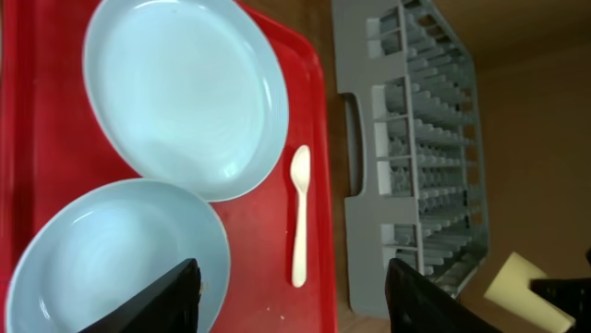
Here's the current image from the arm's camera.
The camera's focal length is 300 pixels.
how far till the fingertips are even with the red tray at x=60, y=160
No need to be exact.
10 cm

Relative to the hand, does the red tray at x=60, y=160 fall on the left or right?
left

